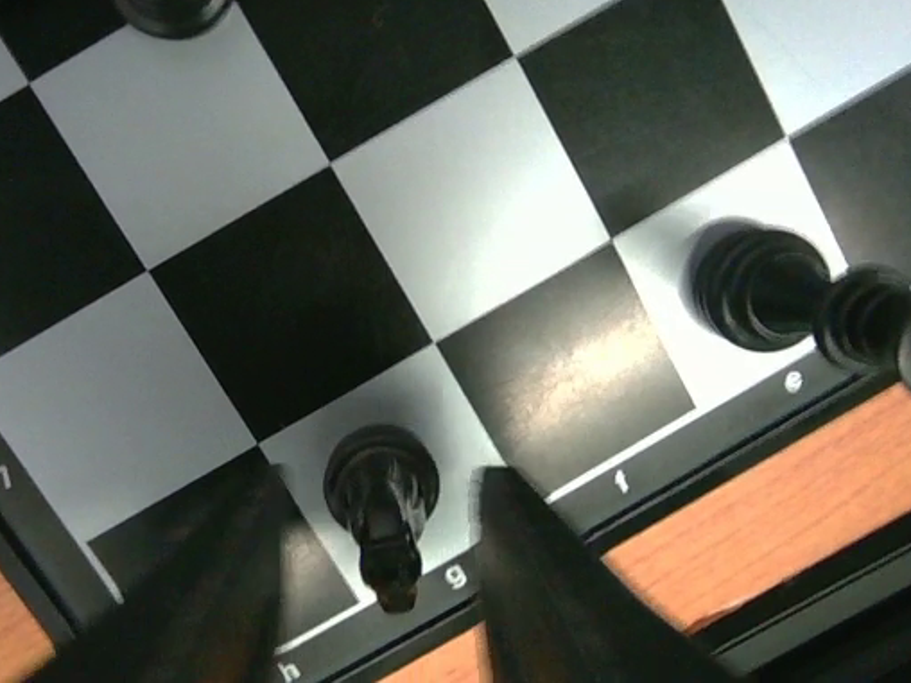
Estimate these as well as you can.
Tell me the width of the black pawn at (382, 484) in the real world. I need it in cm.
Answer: I'd put it at 1.4 cm.
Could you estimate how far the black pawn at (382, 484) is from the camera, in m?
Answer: Looks like 0.099 m.
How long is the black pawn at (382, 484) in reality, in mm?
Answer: About 27 mm.
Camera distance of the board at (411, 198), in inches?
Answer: About 4.1 in from the camera.
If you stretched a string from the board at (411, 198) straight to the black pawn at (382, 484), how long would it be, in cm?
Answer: Straight line: 4.1 cm.
